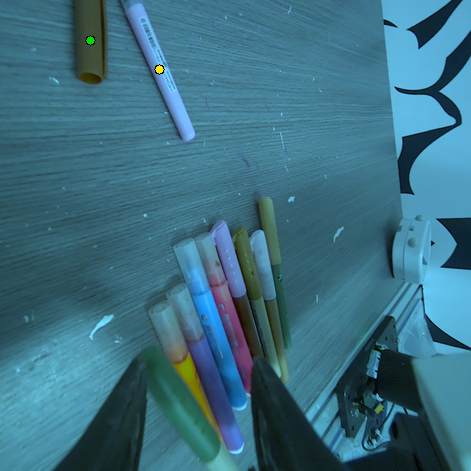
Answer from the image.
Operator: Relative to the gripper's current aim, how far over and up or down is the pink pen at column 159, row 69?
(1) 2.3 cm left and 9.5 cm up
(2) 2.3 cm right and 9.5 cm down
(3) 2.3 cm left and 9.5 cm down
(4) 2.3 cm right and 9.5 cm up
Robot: (1)
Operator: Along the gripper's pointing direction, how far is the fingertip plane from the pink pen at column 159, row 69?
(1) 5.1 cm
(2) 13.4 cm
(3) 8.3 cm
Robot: (2)
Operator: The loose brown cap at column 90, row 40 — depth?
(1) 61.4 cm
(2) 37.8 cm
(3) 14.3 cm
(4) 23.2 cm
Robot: (3)
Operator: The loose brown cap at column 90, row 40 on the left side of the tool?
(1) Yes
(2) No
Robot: (1)
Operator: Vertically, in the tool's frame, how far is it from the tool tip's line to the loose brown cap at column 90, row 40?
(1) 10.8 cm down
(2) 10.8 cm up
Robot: (2)
